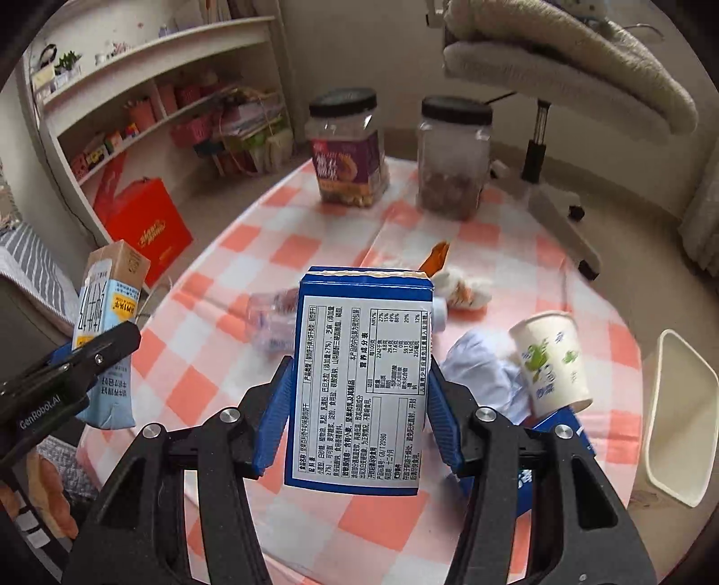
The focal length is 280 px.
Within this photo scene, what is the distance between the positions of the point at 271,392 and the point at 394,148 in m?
1.280

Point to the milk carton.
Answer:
(114, 301)

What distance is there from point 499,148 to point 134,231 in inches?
56.06

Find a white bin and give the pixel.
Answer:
(679,418)

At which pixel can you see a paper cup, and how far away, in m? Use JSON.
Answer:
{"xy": [552, 359], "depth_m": 0.172}

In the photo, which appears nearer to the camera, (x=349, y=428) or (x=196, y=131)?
(x=349, y=428)

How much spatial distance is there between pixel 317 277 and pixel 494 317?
21.7 centimetres

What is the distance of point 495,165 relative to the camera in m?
0.823

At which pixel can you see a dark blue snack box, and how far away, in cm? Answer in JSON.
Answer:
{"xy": [359, 373], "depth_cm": 10.6}

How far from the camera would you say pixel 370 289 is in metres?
0.113

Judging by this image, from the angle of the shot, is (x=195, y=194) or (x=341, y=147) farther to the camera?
(x=195, y=194)

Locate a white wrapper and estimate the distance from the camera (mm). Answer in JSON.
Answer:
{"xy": [480, 373], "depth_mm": 161}

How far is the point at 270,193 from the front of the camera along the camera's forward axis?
47.5 centimetres

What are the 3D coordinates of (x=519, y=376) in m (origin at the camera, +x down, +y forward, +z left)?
(0.067, 0.191, -0.130)

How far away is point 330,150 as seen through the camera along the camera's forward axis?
337 millimetres

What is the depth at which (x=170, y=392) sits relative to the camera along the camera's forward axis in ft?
0.806

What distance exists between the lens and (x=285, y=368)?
10.5 centimetres

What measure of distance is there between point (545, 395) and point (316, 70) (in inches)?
55.11

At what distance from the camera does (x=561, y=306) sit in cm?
25.2

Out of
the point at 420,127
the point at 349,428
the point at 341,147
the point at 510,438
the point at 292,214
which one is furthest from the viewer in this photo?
the point at 292,214

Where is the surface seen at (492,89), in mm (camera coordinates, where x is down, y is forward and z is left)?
(-810, 782, -528)

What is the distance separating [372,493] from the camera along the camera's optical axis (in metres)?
0.091
